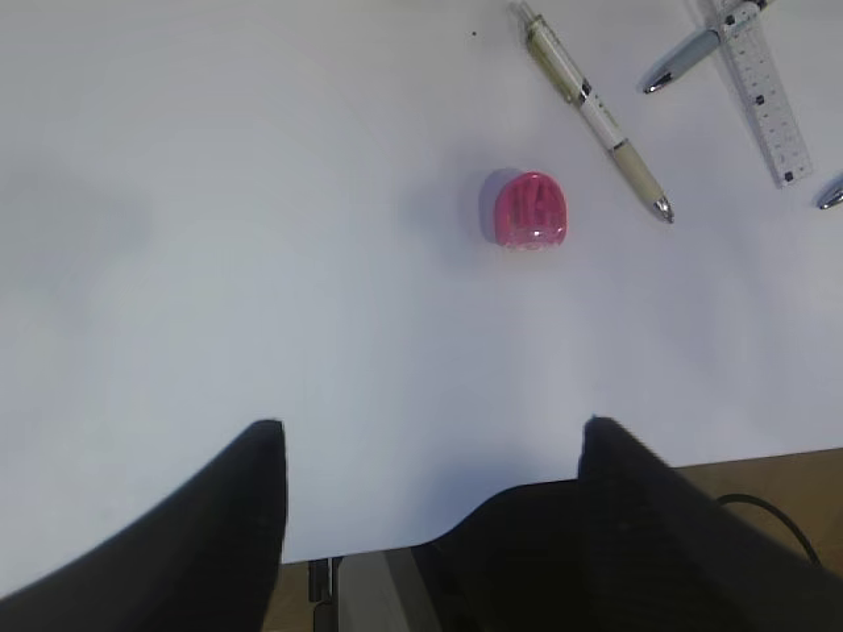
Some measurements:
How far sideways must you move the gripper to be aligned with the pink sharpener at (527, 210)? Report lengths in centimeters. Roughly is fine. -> right: 5cm
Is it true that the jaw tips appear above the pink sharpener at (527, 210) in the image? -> no
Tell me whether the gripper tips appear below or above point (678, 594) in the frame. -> above
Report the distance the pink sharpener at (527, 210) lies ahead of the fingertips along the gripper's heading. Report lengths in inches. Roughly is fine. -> ~9in
